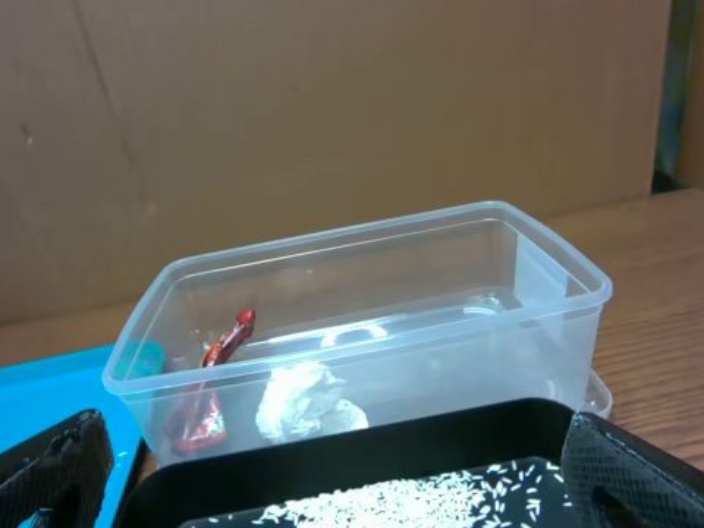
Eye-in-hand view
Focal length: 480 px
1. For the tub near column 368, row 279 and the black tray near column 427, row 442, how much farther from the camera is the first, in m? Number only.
0.163
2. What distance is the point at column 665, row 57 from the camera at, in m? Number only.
0.607
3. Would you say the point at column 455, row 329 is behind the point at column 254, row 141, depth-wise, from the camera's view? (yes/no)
no
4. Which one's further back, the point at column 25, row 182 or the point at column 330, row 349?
point at column 25, row 182
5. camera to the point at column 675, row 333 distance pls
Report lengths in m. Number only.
0.397
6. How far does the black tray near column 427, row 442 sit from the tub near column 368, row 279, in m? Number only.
0.191
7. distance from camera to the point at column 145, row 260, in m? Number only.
0.606
